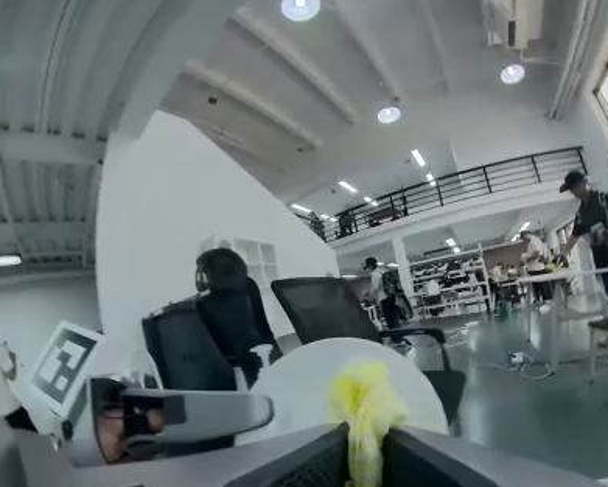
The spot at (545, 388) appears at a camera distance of 0.8 m.
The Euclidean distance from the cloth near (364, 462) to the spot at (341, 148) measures 7.0 m.
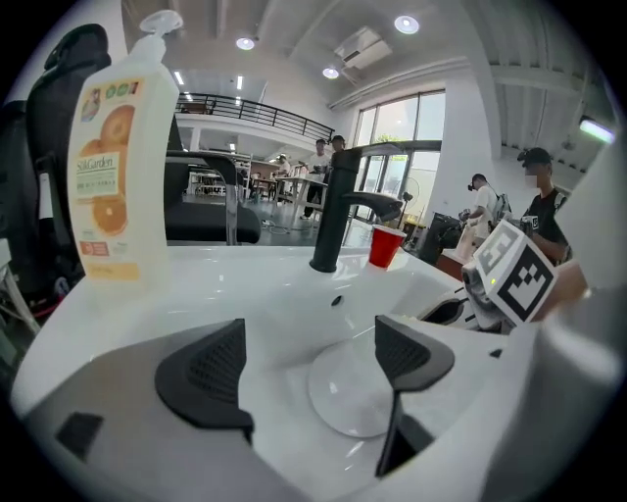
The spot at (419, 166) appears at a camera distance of 3.1 m.
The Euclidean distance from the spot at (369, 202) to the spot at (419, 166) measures 4.5 m.
